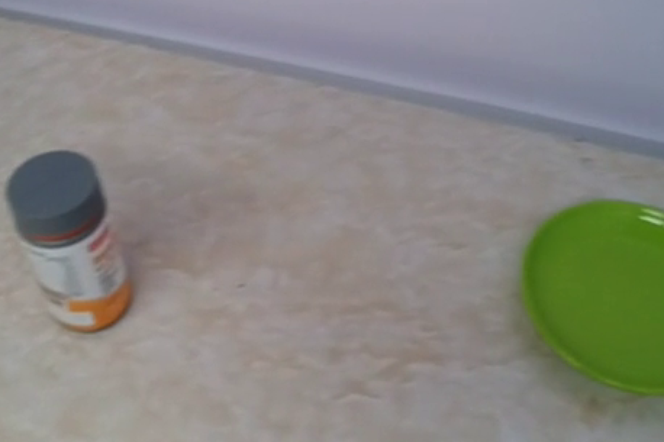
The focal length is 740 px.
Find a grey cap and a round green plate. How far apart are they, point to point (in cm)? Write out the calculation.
Grey cap: pixel (55, 197), depth ≈ 37.9 cm
Round green plate: pixel (631, 293), depth ≈ 44.8 cm
Difference in the image plane ≈ 35.1 cm
Depth difference = 44.8 - 37.9 = 6.9 cm
Distance = √(difference in the image plane² + depth difference²) = √(35.1² + 6.9²) = 35.8 cm
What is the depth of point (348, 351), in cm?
43.2
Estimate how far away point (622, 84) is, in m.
0.568
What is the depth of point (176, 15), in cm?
68.0
